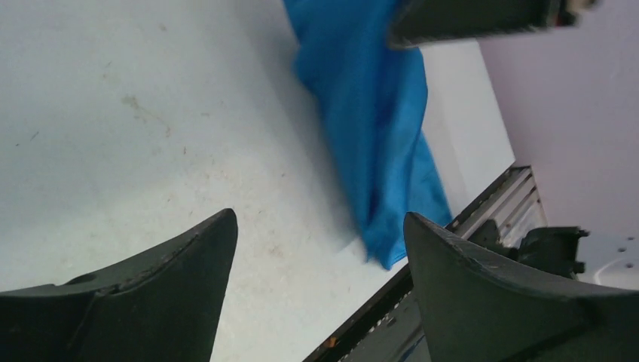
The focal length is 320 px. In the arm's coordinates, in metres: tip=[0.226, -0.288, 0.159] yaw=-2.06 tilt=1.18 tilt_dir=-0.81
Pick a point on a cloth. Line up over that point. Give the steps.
Cloth: at (393, 161)
Where the gripper would land: (209, 232)
Offset right in the image ≈ 0.174 m
Offset up in the image ≈ 0.077 m
Image right, in the arm's axes = (cos(yaw), sin(yaw)) = (cos(-2.06), sin(-2.06)) = (-0.470, -0.883)
Image up, in the arm's axes = (-sin(yaw), cos(yaw)) = (0.883, -0.470)
Move = offset right · image right + offset up · image up = 0.174 · (-0.470, -0.883) + 0.077 · (0.883, -0.470) = (-0.014, -0.190) m
Goal = tip + move = (0.226, -0.288) + (-0.014, -0.190) = (0.212, -0.478) m
Distance to move = √((-0.014)² + (-0.190)²) = 0.191 m
Lined up before the move (within 0.02 m)? 0.191 ≥ 0.02, so no
